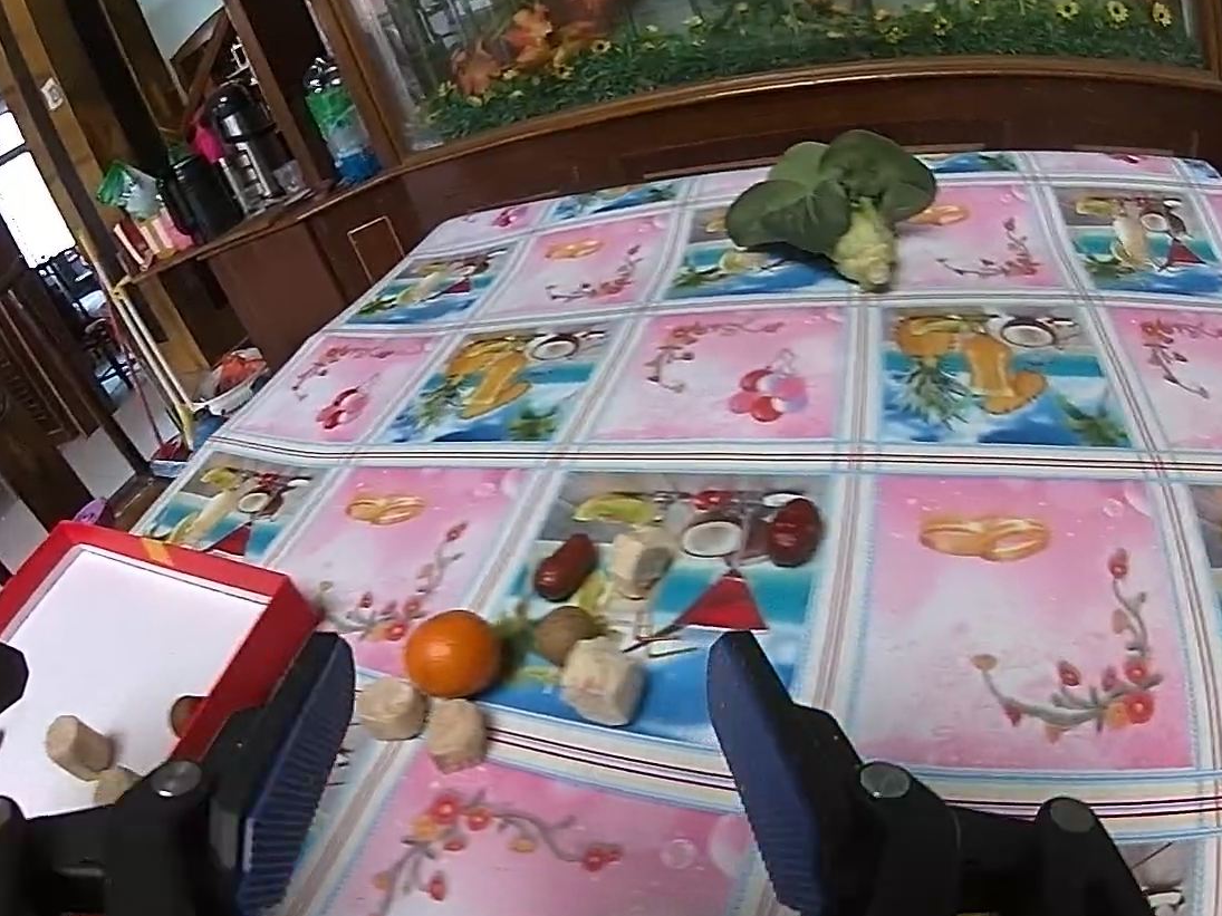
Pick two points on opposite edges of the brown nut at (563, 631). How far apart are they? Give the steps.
Actual span ≈ 2.4 cm
Edge pixels: (536, 653), (589, 611)
Apparent span = √((589 - 536)² + (653 - 611)²) = 68 px
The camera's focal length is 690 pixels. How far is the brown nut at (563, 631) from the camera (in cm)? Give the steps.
Depth = focal length · actual span / apparent span = 690 · 2.4 / 68 = 24.4 cm
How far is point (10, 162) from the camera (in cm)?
343.6
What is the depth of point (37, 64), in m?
1.435
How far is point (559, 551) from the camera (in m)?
0.269
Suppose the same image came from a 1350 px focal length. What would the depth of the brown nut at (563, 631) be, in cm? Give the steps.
Depth = focal length · actual span / apparent span = 1350 · 2.4 / 68 = 47.6 cm
